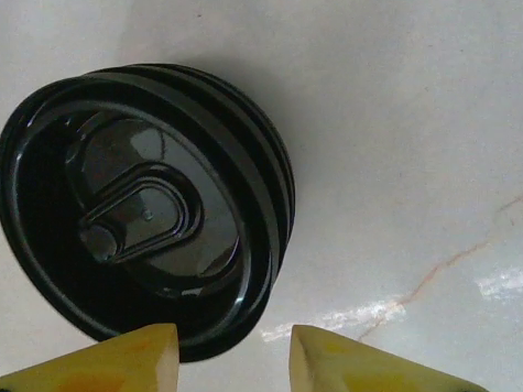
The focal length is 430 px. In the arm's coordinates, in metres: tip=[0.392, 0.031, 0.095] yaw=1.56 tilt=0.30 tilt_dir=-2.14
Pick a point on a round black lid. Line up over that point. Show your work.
Round black lid: pixel (137, 217)
Going straight down, the gripper lands at: (263, 272)
Offset right in the picture ≈ -0.049 m
Offset up in the picture ≈ 0.004 m
Picture right, in the arm's axes = (cos(yaw), sin(yaw)) = (cos(1.56), sin(1.56)) = (0.011, 1.000)
Picture up, in the arm's axes = (-sin(yaw), cos(yaw)) = (-1.000, 0.011)
Move = offset right * picture right + offset up * picture up = -0.049 * (0.011, 1.000) + 0.004 * (-1.000, 0.011) = (-0.005, -0.049) m
Goal = tip + move = (0.392, 0.031) + (-0.005, -0.049) = (0.387, -0.018) m
Length of the move = sqrt((-0.005)^2 + (-0.049)^2) = 0.049 m
Already lined up (within 0.02 m)? 0.049 >= 0.02, so no
